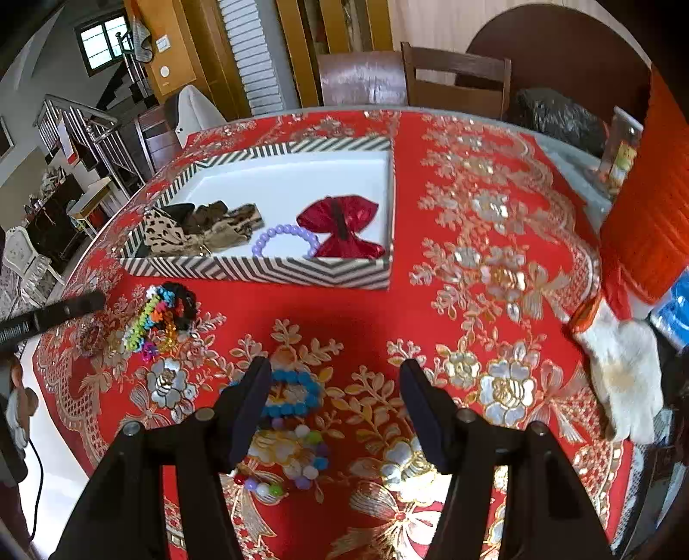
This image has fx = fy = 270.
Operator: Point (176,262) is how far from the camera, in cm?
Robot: It's 22.9cm away.
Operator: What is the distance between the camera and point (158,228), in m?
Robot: Close to 0.240m.
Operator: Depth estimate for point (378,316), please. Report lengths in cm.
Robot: Approximately 20.1cm.
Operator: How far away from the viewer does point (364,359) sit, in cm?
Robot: Point (364,359) sits about 18.3cm away.
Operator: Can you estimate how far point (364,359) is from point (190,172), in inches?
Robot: That's roughly 16.1in.
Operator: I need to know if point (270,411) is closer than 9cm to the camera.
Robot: No
